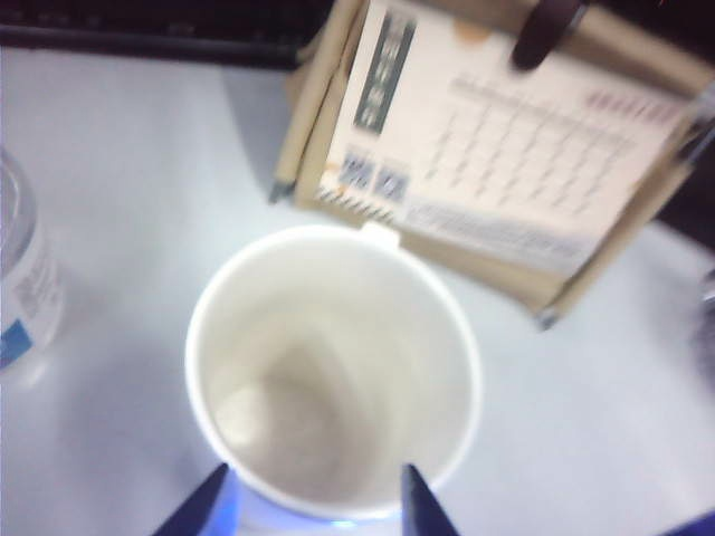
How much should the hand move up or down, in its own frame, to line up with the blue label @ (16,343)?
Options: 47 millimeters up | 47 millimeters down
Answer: 47 millimeters down
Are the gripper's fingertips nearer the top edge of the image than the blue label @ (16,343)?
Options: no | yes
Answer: no
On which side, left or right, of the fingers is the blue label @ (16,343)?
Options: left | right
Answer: left
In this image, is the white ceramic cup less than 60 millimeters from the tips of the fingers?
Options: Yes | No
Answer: No
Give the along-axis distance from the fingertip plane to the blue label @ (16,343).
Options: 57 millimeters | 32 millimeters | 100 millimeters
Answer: 100 millimeters
